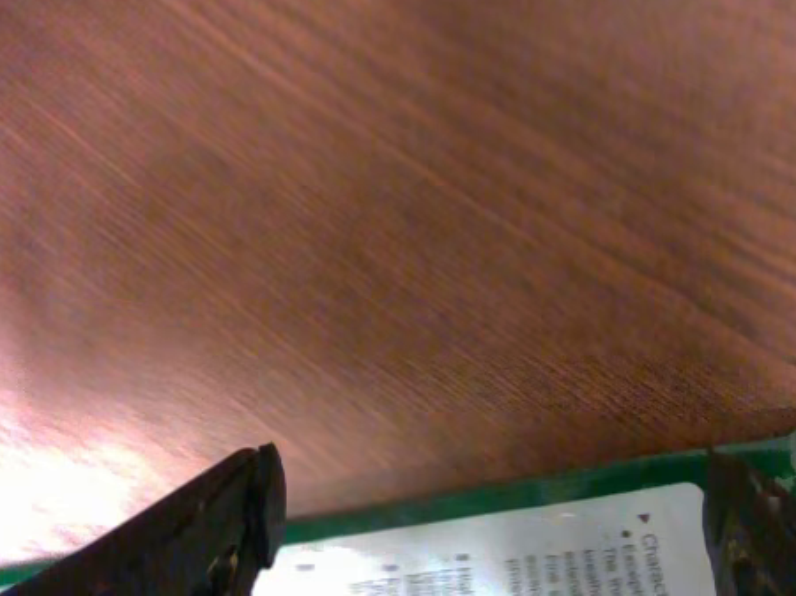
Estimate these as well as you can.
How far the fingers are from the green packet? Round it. About 3 centimeters
